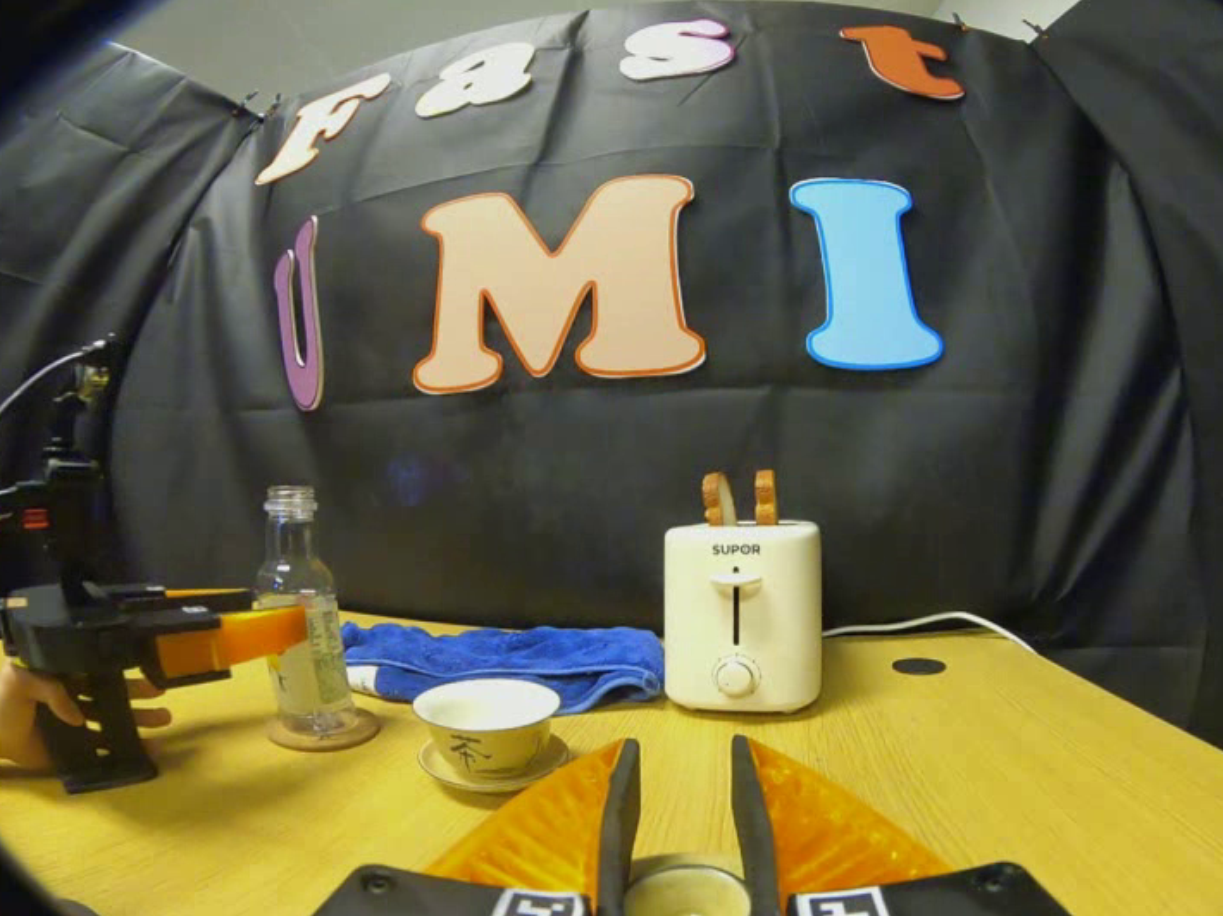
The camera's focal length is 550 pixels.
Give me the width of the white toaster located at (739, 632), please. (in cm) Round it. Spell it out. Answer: Twelve centimetres.
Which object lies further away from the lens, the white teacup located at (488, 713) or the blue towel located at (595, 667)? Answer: The blue towel.
